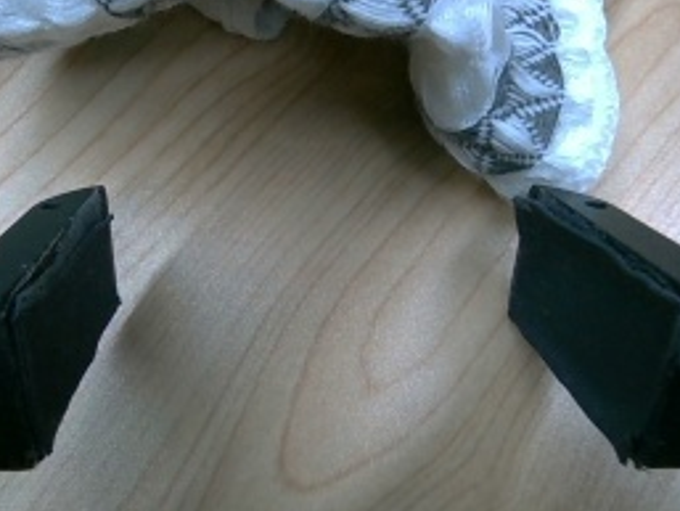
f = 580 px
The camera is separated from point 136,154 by 11.5 centimeters.
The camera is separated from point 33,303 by 6.4 centimeters.
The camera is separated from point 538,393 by 10.5 centimeters.
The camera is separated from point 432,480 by 10.0 centimeters.
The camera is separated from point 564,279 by 8.5 centimeters.
